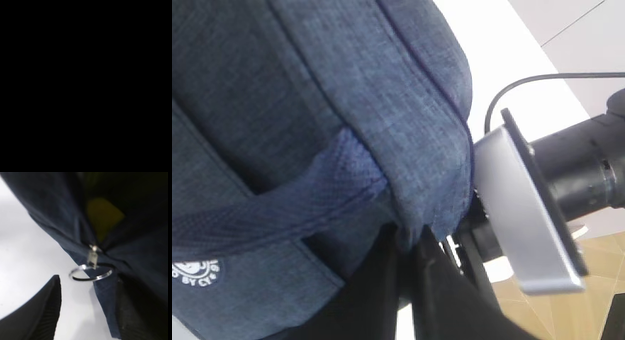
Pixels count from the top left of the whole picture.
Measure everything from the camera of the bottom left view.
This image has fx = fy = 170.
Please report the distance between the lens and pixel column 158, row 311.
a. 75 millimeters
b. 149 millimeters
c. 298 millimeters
a

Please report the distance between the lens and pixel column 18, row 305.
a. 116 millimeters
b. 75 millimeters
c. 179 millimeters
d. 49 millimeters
c

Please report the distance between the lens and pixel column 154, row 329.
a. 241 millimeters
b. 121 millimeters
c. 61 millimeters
c

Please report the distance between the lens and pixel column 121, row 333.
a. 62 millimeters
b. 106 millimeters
b

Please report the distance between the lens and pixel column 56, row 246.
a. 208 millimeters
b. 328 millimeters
a

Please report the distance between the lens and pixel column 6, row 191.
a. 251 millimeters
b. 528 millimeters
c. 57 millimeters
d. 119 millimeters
a

